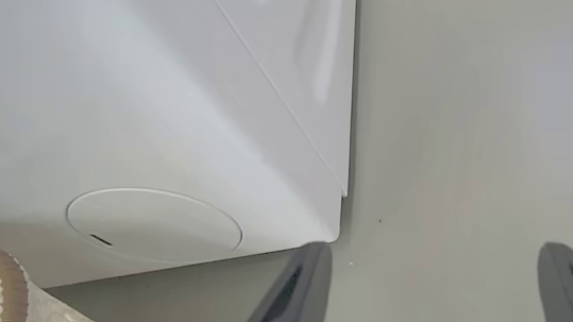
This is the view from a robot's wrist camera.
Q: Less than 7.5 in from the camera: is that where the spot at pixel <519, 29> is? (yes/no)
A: no
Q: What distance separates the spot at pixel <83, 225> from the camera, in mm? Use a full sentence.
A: The spot at pixel <83, 225> sits 387 mm from the camera.
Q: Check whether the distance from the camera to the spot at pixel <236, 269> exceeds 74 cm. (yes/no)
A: no
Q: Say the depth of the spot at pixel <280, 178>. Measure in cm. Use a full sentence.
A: The depth of the spot at pixel <280, 178> is 31.7 cm.
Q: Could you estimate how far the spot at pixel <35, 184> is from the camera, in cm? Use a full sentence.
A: Looking through the camera, the spot at pixel <35, 184> is about 34.4 cm away.
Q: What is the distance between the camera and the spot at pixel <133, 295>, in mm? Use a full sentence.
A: The spot at pixel <133, 295> sits 470 mm from the camera.
